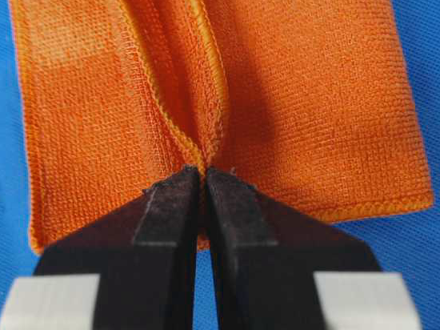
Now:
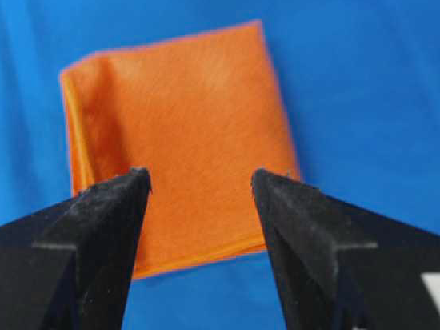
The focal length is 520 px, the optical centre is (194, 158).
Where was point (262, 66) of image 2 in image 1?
out of view
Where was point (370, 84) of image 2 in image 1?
out of view
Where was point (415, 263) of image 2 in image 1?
on the gripper
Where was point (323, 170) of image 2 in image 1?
[438, 82]
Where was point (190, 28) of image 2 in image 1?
out of view
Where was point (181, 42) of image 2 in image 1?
out of view
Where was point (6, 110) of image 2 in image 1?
out of view
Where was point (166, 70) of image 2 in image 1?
out of view
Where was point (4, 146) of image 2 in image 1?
out of view
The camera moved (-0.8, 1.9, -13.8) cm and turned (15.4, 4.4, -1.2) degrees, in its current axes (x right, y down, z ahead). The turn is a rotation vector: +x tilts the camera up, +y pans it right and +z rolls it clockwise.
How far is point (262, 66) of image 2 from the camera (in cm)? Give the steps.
In image 1: out of view, so can't triangulate
Estimated depth ≈ 35.5 cm
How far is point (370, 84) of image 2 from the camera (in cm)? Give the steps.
In image 1: out of view, so can't triangulate
Estimated depth ≈ 35.7 cm
